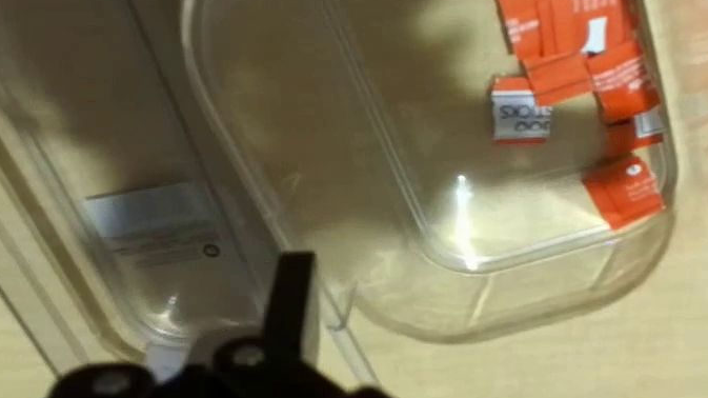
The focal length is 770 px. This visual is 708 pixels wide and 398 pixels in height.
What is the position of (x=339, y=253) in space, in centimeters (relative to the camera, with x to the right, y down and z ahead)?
(-0.6, 2.2, 30.7)

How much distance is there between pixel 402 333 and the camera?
12.93 inches

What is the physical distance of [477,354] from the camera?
0.332m

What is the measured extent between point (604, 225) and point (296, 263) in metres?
0.180

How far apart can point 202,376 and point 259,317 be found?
21.1cm

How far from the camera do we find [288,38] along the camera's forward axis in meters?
0.262

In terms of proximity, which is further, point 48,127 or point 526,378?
point 526,378

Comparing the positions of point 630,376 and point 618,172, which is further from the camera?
point 630,376

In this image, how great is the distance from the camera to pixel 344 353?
336mm

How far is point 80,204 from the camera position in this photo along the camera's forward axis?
0.988 feet

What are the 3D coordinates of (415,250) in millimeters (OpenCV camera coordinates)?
(24, 20, 304)

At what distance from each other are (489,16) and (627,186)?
0.274 feet

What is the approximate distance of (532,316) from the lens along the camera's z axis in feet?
1.044

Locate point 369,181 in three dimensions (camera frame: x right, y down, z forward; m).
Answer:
(0.006, -0.006, 0.289)

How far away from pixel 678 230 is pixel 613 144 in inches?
1.83

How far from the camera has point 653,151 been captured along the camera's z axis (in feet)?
0.893

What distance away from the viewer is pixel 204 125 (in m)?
0.281

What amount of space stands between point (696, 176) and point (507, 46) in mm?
86

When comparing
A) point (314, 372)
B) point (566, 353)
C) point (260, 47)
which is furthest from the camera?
point (566, 353)

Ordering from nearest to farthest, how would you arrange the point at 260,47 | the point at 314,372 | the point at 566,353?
the point at 314,372 → the point at 260,47 → the point at 566,353

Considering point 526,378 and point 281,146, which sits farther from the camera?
point 526,378

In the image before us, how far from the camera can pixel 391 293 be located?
1.038 feet

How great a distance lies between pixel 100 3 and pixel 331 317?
152 millimetres
